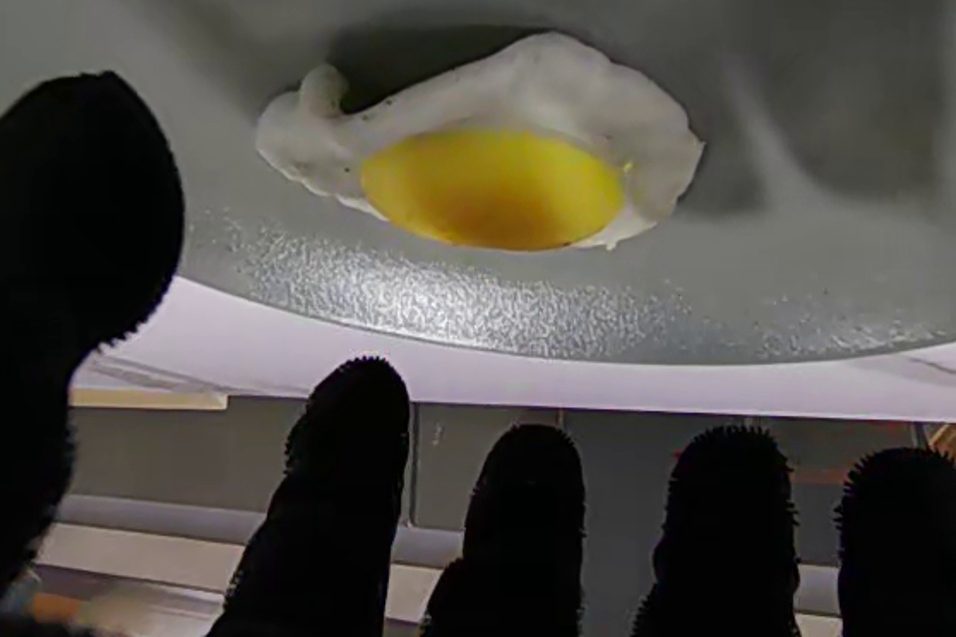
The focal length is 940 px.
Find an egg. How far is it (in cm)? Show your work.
Pixel: (526, 154)
Opposite edges: (263, 156), (696, 135)
Size in pixels = √((696 - 263)² + (156 - 135)²) = 434 px
Physical size ≈ 7.3 cm
Distance from the camera = focal length · physical size / size in pixels = 940 · 7.3 / 434 = 15.8 cm
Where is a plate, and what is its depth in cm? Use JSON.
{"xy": [946, 100], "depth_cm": 10.9}
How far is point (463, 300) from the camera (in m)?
0.21
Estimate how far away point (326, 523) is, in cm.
12.4
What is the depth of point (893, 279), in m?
0.16
